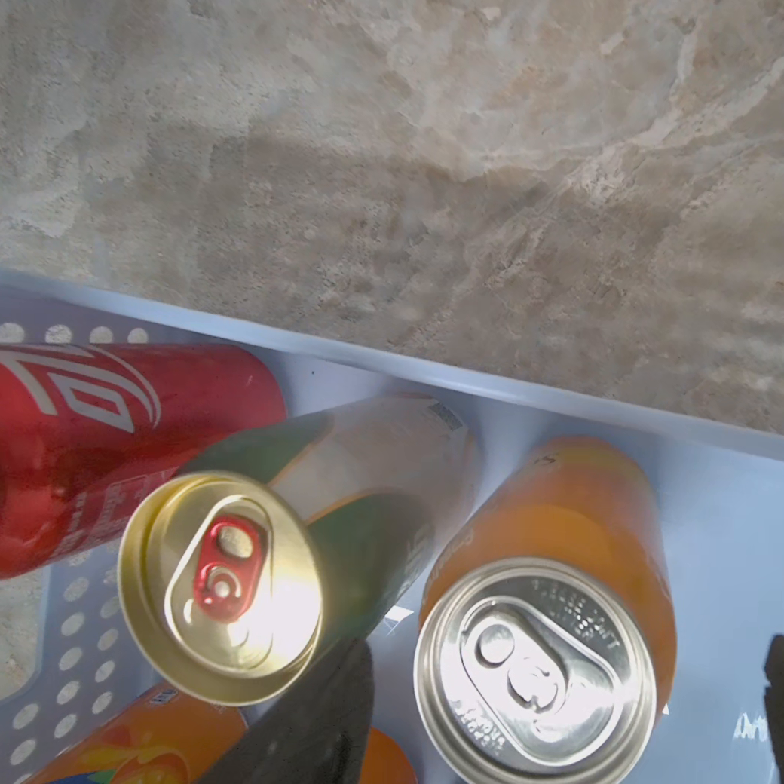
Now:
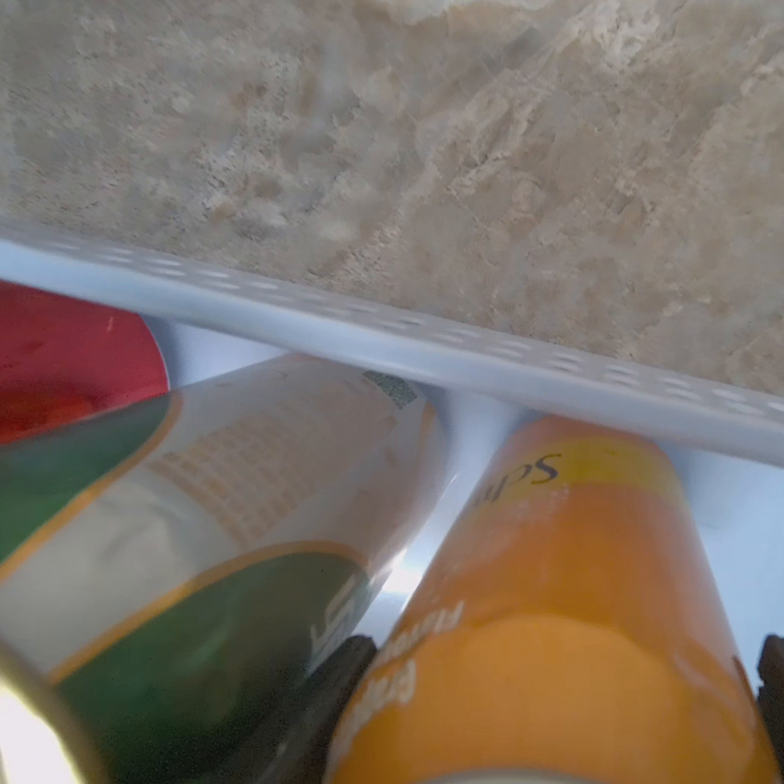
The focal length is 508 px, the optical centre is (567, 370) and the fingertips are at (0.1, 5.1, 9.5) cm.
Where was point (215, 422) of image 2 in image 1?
[353, 423]
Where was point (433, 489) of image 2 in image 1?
[473, 487]
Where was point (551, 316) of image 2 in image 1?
[556, 369]
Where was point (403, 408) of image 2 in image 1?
[454, 431]
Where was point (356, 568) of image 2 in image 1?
[430, 519]
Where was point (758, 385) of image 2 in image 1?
[706, 415]
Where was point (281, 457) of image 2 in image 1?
[390, 444]
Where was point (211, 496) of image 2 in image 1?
[361, 456]
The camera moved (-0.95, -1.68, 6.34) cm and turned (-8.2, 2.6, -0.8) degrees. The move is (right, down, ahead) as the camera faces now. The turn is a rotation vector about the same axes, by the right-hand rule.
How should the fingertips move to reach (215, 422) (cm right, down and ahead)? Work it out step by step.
Same point in image 1: (353, 423)
Lens distortion: small
Corrected for the turn = (353, 423) rotated by (8.2, -2.6, 0.8) degrees = (326, 347)
Disparity in x = 326 - 215 = 111 px
Pixels from centre = 326 - 567 = -241 px
Depth = (focal length · move right - pixels from centre · move ahead) / disparity = (508 · (-0.95) - (-241) · 6.34) / 111 = (-482.6 - (-1527.94)) / 111 = 1045.34 / 111 = 9.4 cm
Right of the camera = (x - centre x) · depth / focal length = (215 - 567) · 9.4 / 508 = -6.5 cm
Down from the camera = (y - centre y) · depth / focal length = (422 - 370) · 9.4 / 508 = 1.0 cm
Offset = (right, down, depth) - fingertips = (-6.5, 1.0, 9.4) - (0.1, 5.1, 9.5) = (-6.6, -4.1, -0.1) cm
Between the fingers? no
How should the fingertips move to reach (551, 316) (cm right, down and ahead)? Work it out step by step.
Same point in image 1: (556, 369)
Lens distortion: small, but non-square pixels can throw off triangulation
Depth by eye ≈ 16.1 cm
Right of the camera = (x - centre x) · depth / focal length = (551 - 567) · 16.1 / 508 = -0.5 cm
Down from the camera = (y - centre y) · depth / focal length = (316 - 370) · 16.1 / 508 = -1.7 cm
Offset = (right, down, depth) - fingertips = (-0.5, -1.7, 16.1) - (0.1, 5.1, 9.5) = (-0.6, -6.8, 6.6) cm
Between the fingers? no
